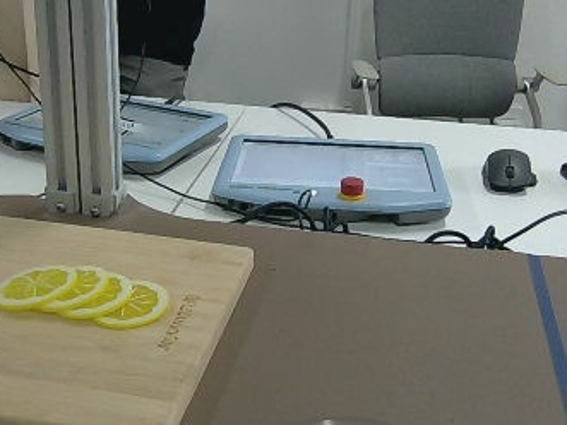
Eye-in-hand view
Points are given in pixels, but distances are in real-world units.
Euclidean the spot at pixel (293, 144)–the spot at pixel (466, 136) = 31.9cm
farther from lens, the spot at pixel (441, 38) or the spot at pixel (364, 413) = the spot at pixel (441, 38)
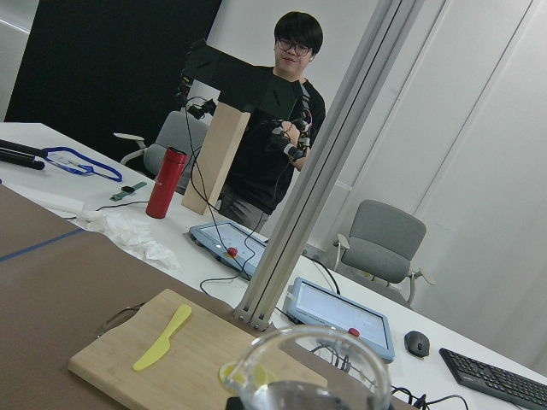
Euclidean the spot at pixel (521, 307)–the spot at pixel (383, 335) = 193.5cm
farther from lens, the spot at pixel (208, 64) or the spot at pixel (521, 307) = the spot at pixel (521, 307)
